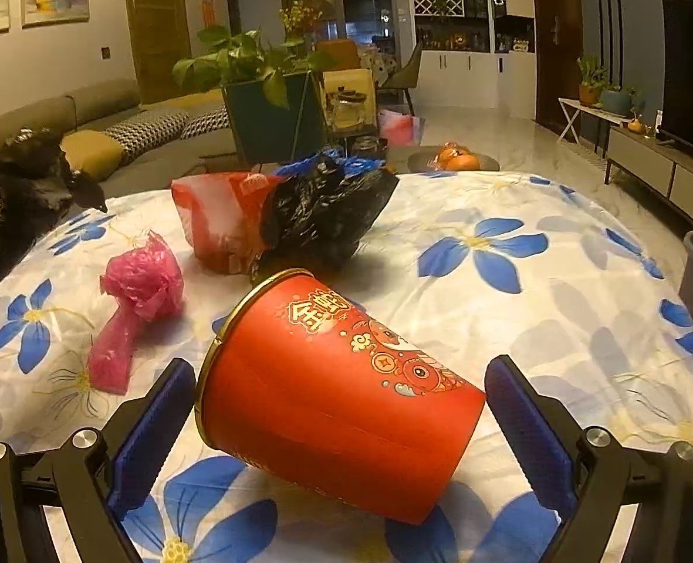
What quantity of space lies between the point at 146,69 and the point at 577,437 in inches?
130.45

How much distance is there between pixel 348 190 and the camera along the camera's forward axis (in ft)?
0.777

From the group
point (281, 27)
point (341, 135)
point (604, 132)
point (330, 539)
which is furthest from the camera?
point (281, 27)

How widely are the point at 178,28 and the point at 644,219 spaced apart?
3.977m

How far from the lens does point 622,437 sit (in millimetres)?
118

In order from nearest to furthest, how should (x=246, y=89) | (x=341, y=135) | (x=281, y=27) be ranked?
1. (x=246, y=89)
2. (x=341, y=135)
3. (x=281, y=27)

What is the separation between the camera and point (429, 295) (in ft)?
0.745

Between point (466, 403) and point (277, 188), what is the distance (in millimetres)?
206

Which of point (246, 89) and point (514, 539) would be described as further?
point (246, 89)

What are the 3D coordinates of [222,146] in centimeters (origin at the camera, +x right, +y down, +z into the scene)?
(-60.4, -65.2, 160.6)

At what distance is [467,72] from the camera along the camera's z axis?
401.4 cm

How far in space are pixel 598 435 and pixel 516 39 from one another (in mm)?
4895

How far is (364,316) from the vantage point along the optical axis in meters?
0.125

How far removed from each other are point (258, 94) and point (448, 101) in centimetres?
456.3

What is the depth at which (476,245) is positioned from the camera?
10.13 inches

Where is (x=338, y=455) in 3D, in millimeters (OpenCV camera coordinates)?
(-2, 50, 96)

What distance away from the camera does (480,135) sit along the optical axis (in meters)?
2.954

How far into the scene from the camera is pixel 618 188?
1.781m

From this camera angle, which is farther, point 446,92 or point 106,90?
point 446,92

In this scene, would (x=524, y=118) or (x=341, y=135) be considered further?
(x=524, y=118)

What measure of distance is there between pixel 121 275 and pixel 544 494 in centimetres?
25.2

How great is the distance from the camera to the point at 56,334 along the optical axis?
0.765 ft

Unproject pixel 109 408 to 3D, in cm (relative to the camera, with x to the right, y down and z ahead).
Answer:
(-15.0, 8.3, 18.6)
